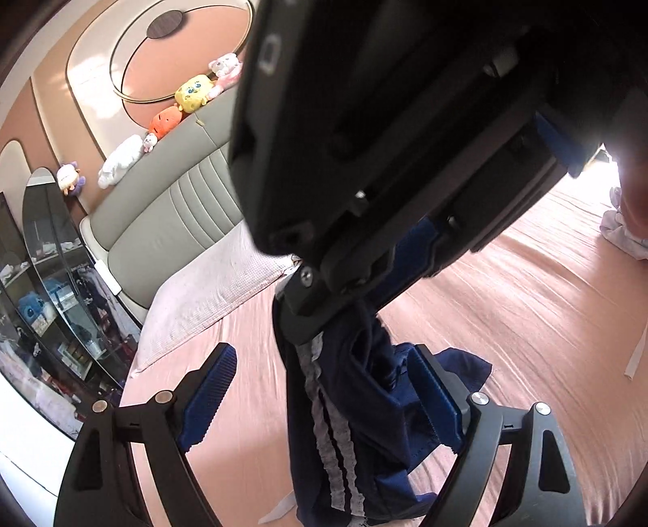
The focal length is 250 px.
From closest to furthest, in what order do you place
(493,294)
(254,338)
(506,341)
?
(506,341) → (493,294) → (254,338)

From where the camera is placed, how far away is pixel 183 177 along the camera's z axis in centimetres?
82.1

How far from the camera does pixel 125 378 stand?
1178 millimetres

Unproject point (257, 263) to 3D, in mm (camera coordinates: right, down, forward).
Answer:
(-158, -37, 613)

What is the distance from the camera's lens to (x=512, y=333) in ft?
0.737

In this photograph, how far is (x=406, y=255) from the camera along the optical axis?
0.073 metres

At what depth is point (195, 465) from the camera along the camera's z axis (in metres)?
0.287

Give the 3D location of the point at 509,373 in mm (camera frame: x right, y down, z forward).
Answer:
(202, 102, 197)

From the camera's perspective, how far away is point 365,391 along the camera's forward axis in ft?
0.235

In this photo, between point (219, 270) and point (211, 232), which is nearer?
point (219, 270)

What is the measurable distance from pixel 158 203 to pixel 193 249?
25.2 cm

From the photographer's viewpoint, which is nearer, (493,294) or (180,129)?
(493,294)

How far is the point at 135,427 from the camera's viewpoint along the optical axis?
0.055 m

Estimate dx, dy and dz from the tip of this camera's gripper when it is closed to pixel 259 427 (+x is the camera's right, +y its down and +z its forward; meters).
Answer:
(-0.088, 0.180, 0.178)

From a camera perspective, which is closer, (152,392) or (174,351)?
(152,392)

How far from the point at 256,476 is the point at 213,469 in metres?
0.090

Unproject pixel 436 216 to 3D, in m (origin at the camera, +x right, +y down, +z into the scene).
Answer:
(0.035, -0.018, 0.067)

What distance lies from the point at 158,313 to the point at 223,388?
2.678ft

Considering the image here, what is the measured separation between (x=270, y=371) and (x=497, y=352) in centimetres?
33.3

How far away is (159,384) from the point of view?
1.710 feet

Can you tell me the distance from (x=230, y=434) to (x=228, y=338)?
247mm

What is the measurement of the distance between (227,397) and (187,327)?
32.2 centimetres

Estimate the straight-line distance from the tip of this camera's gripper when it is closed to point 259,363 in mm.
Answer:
325

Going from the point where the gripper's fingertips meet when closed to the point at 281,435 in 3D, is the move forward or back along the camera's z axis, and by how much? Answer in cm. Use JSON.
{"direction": "forward", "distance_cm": 15.2}

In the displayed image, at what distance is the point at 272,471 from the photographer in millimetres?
243

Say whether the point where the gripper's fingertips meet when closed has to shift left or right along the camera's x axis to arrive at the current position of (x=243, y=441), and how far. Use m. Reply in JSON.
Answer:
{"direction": "left", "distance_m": 0.113}

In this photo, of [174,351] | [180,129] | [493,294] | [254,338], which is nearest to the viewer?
[493,294]
